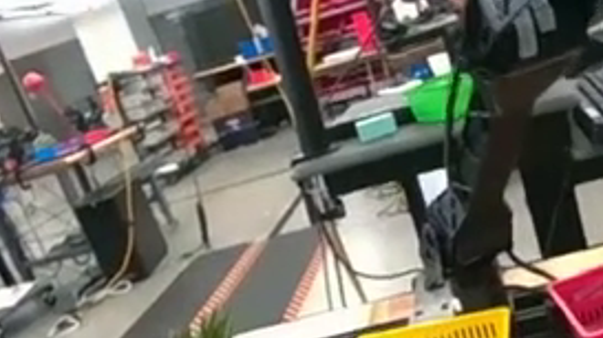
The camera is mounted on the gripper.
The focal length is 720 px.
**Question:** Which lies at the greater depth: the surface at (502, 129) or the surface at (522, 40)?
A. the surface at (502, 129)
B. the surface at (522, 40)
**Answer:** A.

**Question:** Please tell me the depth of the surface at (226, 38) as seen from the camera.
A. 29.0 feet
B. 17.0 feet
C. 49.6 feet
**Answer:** B.

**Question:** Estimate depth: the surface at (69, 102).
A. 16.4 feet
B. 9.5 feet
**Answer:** A.

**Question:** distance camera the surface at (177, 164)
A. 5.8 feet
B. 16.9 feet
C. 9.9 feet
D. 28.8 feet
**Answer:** B.

